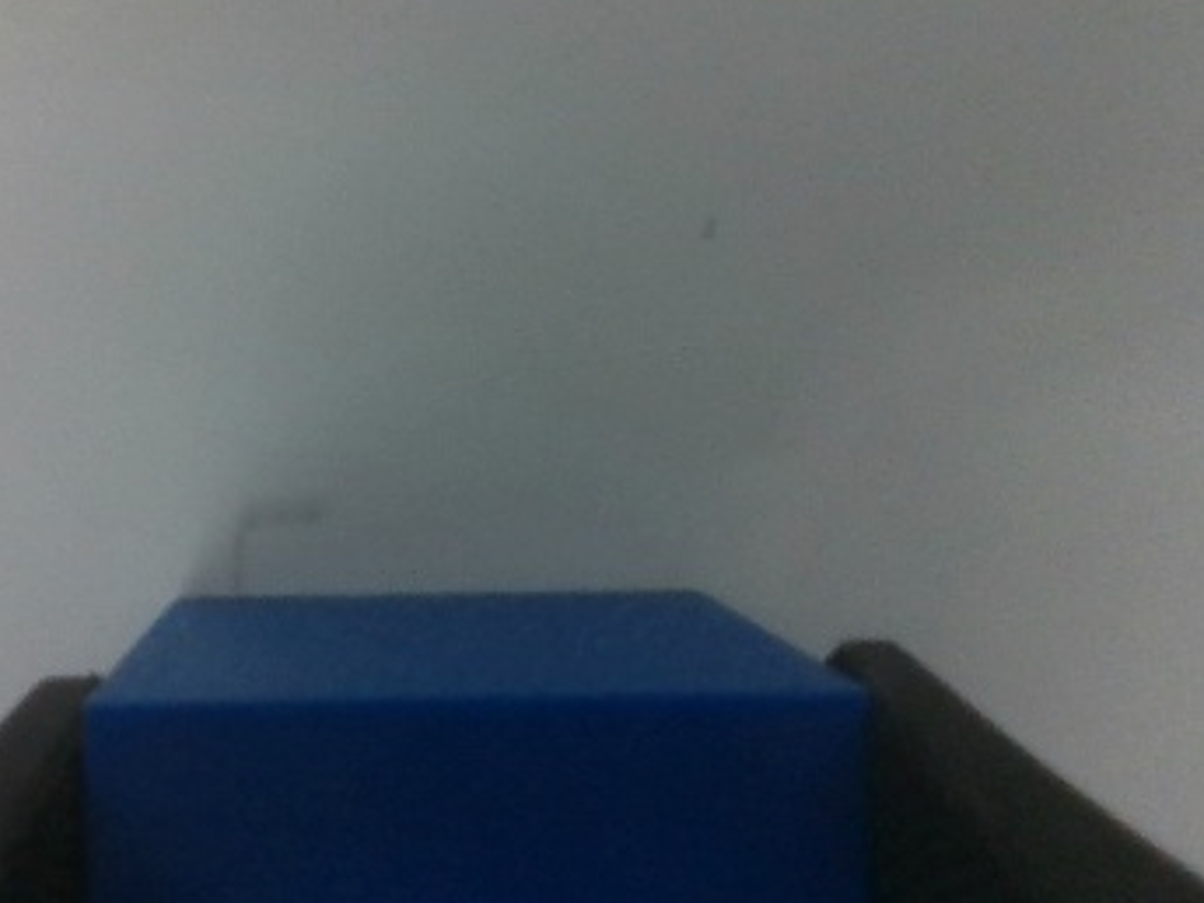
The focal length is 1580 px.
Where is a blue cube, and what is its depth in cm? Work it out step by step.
Location: (488, 806)
Edges: (89, 806), (862, 806)
Size in pixels = 862 - 89 = 773 px
Physical size ≈ 5.2 cm
Depth = focal length × physical size / size in pixels = 1580 × 5.2 / 773 = 10.6 cm
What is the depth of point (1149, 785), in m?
0.165
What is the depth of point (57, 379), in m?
0.161
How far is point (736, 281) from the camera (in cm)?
16.4
